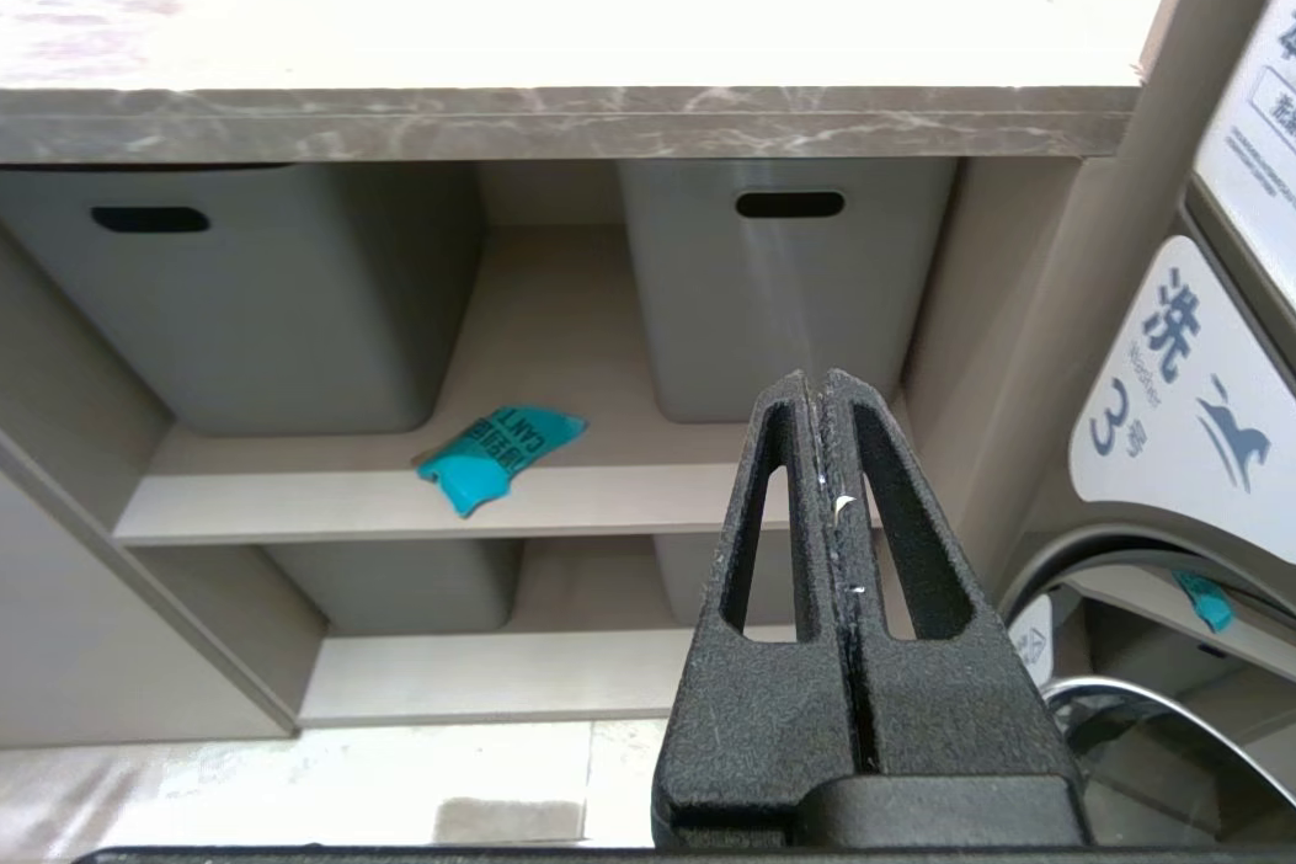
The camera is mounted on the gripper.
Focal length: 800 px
Tell me the x, y and z of the teal-blue wrapper as seen from the camera, in inches, with x right, y down, z forward. -> (-8.5, 0.5, 29.2)
What are the coordinates, in inches, of the blue sticker in a camera-centered frame with axes x right, y down, z forward? -> (7.7, 3.1, 13.4)
